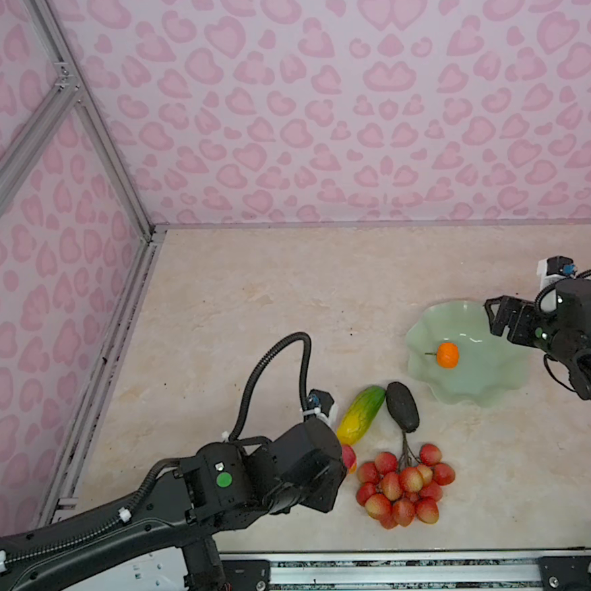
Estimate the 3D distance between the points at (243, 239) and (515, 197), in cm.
66.8
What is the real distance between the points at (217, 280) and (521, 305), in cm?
67.8
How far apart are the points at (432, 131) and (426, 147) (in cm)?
4.2
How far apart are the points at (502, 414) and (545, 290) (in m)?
0.299
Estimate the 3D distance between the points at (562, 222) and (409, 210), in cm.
38.3
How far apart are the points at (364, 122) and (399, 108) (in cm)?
7.7
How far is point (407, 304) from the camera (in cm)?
108.7
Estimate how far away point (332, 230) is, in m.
1.234
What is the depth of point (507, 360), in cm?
96.2
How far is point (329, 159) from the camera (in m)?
1.131
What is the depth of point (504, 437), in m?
0.901
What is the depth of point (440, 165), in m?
1.144
